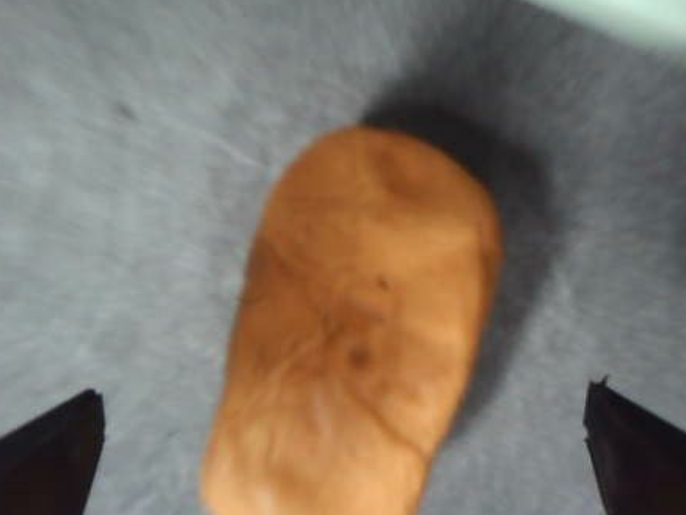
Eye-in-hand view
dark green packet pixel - Not in frame.
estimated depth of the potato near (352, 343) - 0.129 metres.
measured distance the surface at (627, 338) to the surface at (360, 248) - 0.074 metres.
